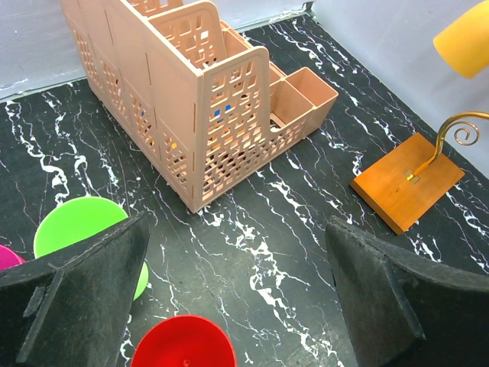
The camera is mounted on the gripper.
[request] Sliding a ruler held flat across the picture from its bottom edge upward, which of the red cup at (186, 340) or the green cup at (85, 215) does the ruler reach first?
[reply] The red cup
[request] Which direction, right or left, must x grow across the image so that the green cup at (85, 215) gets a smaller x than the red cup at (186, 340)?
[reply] Right
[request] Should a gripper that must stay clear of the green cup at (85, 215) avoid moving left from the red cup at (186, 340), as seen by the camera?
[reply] Yes
